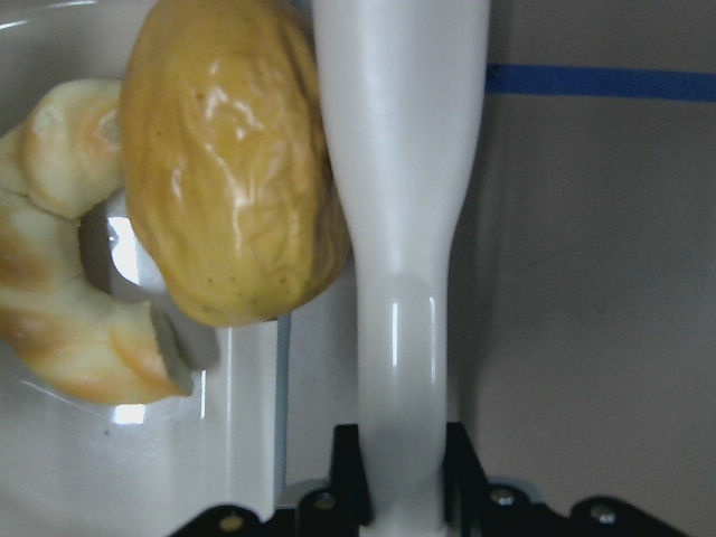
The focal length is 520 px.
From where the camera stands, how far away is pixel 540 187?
0.614ft

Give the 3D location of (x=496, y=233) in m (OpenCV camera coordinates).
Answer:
(0.048, -0.012, 0.190)

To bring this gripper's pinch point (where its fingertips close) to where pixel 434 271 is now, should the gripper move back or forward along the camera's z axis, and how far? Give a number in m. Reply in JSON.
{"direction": "back", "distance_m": 0.038}

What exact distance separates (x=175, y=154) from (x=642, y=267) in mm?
166

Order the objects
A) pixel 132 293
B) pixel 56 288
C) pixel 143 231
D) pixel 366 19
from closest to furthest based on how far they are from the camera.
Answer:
pixel 366 19
pixel 143 231
pixel 56 288
pixel 132 293

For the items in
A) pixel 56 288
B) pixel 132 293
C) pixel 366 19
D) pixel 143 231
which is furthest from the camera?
pixel 132 293

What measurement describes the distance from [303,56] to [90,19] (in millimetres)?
97

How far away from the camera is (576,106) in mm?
183

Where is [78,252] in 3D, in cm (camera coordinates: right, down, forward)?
(-9.9, -0.4, 17.9)

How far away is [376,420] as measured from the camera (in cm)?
12.5

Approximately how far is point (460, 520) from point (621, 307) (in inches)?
4.41

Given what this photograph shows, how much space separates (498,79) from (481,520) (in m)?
0.14

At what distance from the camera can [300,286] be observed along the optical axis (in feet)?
0.47

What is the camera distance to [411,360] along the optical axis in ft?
0.40

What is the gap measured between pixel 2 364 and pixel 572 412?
218 mm

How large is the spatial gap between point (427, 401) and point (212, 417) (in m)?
0.11

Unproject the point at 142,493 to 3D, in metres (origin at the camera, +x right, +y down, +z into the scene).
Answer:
(-0.087, 0.090, 0.201)

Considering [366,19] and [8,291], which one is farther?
[8,291]

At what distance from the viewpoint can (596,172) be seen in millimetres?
187

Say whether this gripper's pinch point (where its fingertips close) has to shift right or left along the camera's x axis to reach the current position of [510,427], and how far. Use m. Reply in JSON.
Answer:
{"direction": "right", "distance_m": 0.046}

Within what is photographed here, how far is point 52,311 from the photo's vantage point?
0.17 metres

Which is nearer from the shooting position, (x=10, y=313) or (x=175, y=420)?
(x=10, y=313)

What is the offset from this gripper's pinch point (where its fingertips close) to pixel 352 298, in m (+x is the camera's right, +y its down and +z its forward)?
(-0.015, -0.048, 0.033)

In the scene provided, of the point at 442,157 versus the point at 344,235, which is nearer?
the point at 442,157

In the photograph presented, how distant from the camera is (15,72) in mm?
178

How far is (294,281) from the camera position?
0.469 ft

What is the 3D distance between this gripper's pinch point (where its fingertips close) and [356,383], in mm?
43
